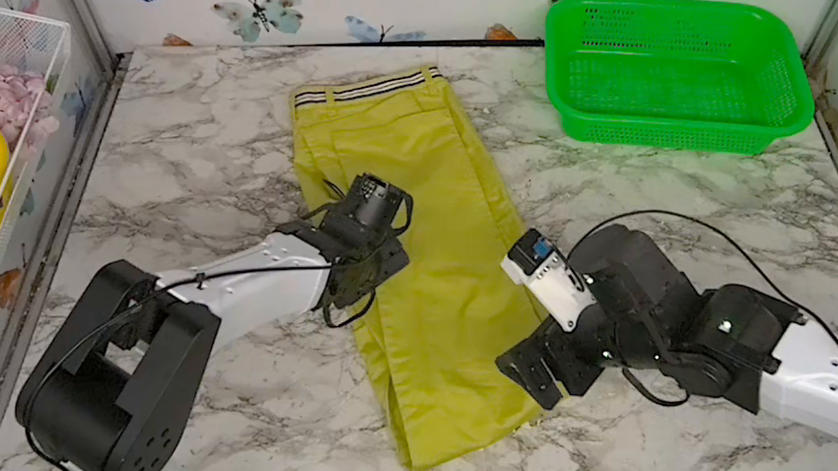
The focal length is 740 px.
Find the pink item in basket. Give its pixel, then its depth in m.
(14, 100), 0.701 m
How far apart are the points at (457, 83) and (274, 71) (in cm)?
30.2
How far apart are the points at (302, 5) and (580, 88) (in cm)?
46.9
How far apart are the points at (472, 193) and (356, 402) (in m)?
0.321
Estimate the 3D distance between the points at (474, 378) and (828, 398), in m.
0.449
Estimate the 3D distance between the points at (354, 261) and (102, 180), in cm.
56.0
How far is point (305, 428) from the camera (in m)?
0.863
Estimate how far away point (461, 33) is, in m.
1.276
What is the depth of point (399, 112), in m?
1.127
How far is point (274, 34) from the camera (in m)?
1.254
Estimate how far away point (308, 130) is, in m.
1.109
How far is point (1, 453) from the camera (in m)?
0.845
